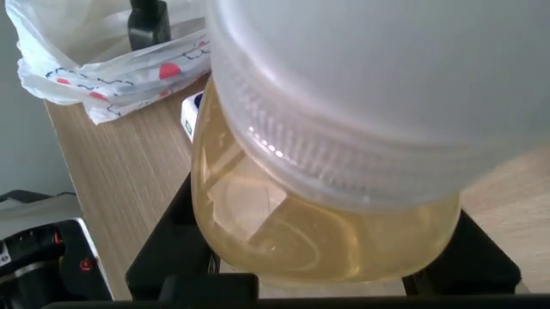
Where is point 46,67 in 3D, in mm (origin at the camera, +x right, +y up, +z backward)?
(-258, 96, -315)

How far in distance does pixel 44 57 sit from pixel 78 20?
12.3cm

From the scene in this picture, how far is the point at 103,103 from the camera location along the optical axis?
34.6 centimetres

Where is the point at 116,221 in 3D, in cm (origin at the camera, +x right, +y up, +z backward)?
(-17.7, -7.7, -31.2)

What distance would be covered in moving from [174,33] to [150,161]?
179 millimetres

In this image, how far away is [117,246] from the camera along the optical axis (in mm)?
301

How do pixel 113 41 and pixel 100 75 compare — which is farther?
pixel 113 41

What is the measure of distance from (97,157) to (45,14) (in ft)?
0.64

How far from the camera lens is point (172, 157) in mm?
363

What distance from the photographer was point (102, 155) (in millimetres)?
341

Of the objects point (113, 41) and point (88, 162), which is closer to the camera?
point (88, 162)

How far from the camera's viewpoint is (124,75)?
1.088 ft

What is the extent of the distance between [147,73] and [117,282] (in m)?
0.24

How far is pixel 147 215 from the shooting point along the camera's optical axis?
0.32 metres

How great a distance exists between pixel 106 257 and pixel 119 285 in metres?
0.03

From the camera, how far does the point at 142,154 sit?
1.165 ft

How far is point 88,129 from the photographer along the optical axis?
13.85 inches

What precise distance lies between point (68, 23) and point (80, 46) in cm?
3.1

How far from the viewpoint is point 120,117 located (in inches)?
14.55

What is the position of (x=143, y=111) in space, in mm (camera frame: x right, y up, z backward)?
(-179, 56, -382)
